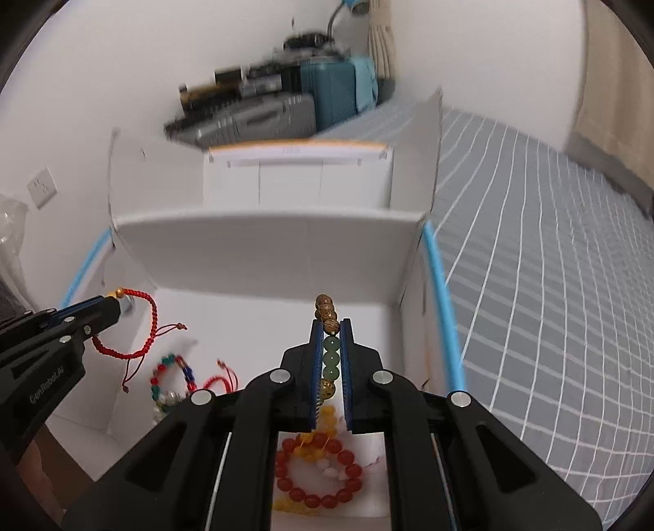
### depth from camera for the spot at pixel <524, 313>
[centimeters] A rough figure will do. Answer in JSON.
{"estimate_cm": 26}

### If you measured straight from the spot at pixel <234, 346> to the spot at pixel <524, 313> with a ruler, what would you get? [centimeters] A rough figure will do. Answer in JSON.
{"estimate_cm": 36}

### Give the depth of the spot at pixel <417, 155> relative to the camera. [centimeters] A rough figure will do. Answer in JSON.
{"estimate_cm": 23}

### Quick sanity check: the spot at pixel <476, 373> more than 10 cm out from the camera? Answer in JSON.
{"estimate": true}

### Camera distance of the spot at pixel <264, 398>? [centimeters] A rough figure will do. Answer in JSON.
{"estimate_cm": 6}

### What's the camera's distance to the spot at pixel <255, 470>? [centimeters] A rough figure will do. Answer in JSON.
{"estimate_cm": 4}

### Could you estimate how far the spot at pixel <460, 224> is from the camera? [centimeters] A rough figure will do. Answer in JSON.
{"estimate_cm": 40}

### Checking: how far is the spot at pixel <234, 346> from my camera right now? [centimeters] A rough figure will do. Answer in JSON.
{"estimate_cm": 24}

